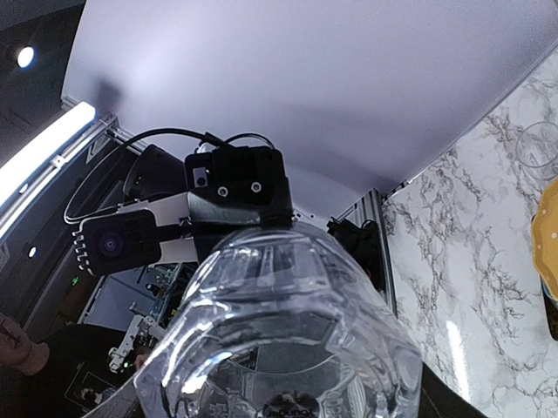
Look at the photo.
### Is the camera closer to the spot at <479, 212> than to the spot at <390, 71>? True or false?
True

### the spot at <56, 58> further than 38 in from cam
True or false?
True

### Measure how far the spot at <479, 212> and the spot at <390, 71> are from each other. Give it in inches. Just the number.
13.6

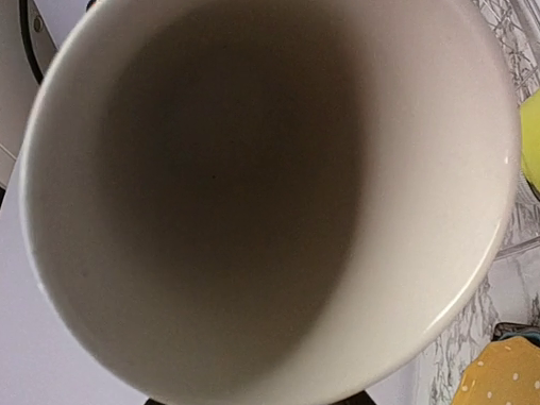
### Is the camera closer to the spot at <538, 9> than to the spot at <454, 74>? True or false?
False

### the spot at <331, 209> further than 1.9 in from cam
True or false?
True

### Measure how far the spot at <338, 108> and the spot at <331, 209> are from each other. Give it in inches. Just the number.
1.0

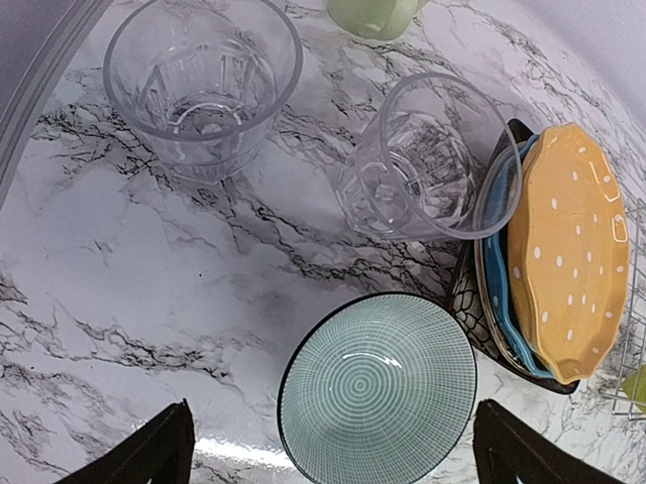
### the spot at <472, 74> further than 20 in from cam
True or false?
False

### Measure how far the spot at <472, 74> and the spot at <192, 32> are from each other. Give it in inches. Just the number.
9.9

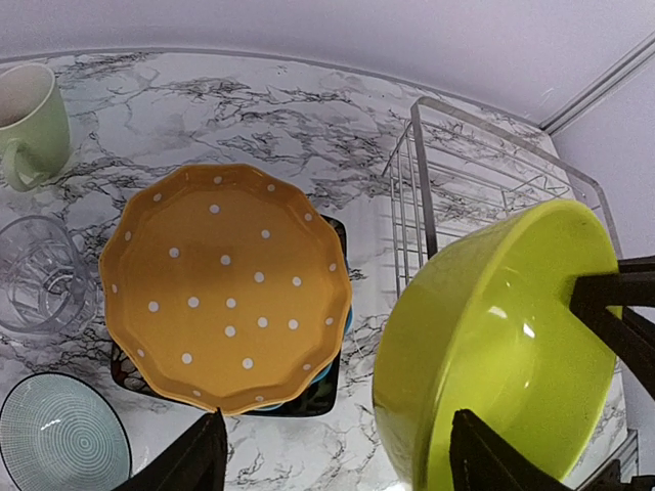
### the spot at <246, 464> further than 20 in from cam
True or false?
False

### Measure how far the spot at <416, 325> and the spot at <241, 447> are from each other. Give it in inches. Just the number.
10.0

